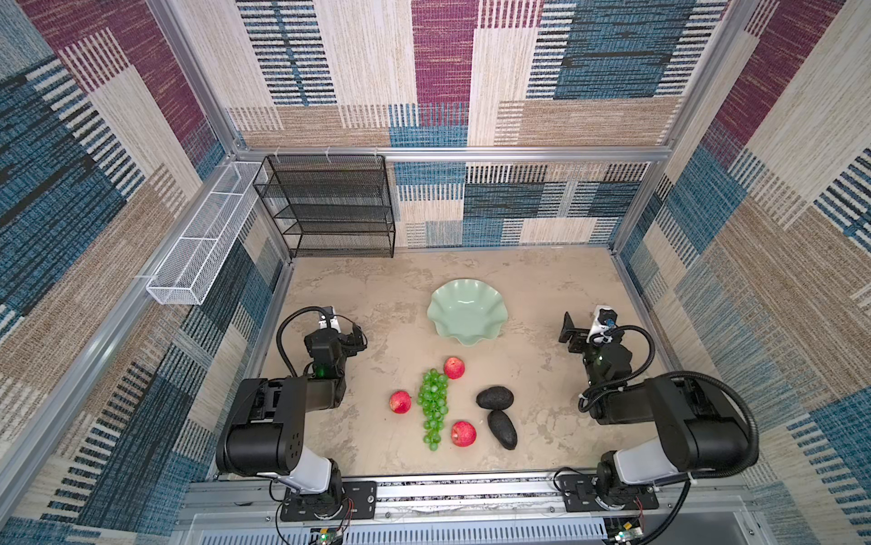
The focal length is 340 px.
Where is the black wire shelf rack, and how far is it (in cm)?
(323, 206), 112.9 cm
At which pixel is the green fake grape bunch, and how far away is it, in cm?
(433, 396), 85.1 cm
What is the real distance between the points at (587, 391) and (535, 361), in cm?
24.2
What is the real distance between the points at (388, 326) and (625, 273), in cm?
85.0
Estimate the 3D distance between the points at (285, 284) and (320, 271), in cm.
12.1
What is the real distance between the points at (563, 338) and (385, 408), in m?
0.48
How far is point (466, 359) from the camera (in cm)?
95.1
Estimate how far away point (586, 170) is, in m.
1.05
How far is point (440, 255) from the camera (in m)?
1.22
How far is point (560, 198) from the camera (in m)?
1.13
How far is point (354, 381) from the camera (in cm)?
94.7
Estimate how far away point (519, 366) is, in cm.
95.1
